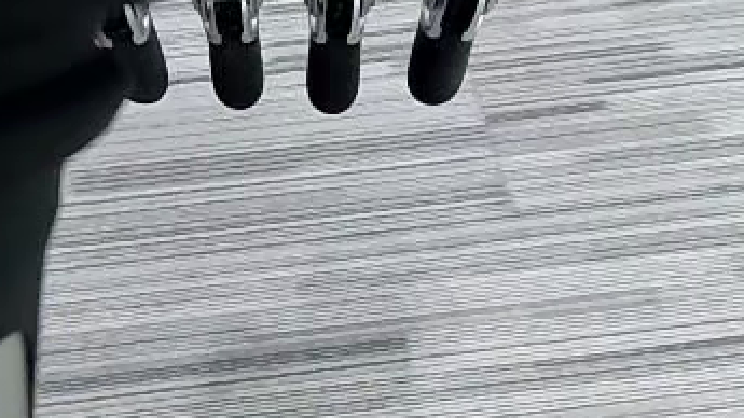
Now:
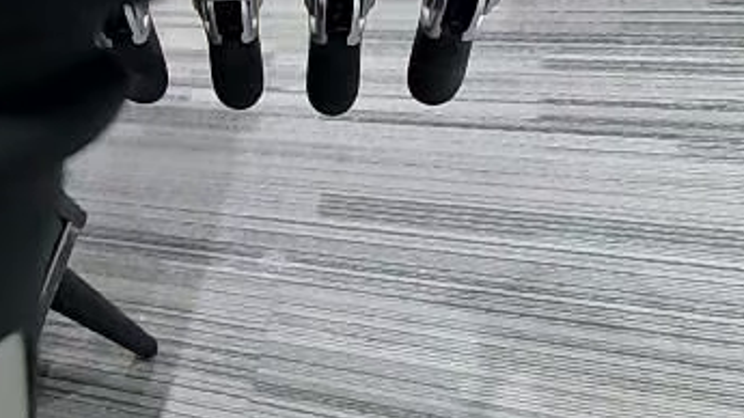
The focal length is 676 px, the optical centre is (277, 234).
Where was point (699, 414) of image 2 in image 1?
[457, 288]
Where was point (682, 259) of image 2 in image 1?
[417, 162]
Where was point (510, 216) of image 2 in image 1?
[262, 154]
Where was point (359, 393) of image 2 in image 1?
[155, 359]
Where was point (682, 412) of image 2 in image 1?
[443, 290]
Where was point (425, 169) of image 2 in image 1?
[173, 126]
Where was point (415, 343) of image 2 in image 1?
[200, 295]
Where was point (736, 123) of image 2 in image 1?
hidden
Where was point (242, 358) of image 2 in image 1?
hidden
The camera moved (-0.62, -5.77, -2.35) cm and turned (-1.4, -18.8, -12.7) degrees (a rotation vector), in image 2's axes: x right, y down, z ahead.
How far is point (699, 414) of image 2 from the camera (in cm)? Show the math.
Same point in image 1: (457, 288)
Lens distortion: small
Without the rotation = (457, 288) rotated by (1.4, 18.8, 12.7) degrees = (707, 350)
Disparity in y = 350 - 414 = -64 px
Pixels from centre = 350 - 234 = 116 px
Depth = (focal length * move down - pixels from centre * move ahead) / disparity = (676 * (-5.77) - 116 * (-2.35)) / (-64) = (-3900.52 - (-272.6)) / (-64) = -3627.92 / (-64) = 56.7 cm
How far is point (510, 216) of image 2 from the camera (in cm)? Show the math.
Same point in image 1: (262, 154)
Lens distortion: small
Without the rotation = (262, 154) rotated by (1.4, 18.8, 12.7) degrees = (510, 157)
Disparity in y = 157 - 216 = -59 px
Pixels from centre = 157 - 234 = -77 px
Depth = (focal length * move down - pixels from centre * move ahead) / disparity = (676 * (-5.77) - (-77) * (-2.35)) / (-59) = (-3900.52 - 180.95) / (-59) = -4081.47 / (-59) = 69.2 cm
